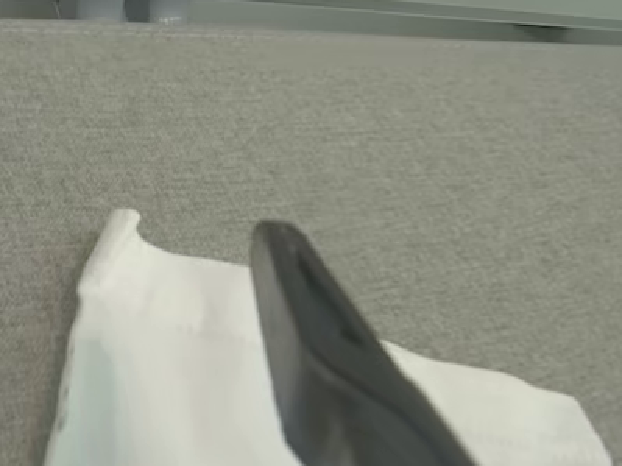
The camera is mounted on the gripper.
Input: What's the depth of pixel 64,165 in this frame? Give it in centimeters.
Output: The z-distance from the camera to pixel 64,165 is 17.6 cm.
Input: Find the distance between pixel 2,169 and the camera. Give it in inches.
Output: From where the picture was taken, pixel 2,169 is about 6.5 in away.
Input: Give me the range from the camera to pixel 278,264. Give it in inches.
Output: The estimated depth of pixel 278,264 from the camera is 3.8 in.
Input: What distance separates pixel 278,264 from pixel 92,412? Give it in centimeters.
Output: Pixel 92,412 lies at a distance from pixel 278,264 of about 6.8 cm.
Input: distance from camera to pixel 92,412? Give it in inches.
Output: Pixel 92,412 is at a depth of 5.7 in.
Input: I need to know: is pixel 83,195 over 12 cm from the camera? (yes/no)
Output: Yes.
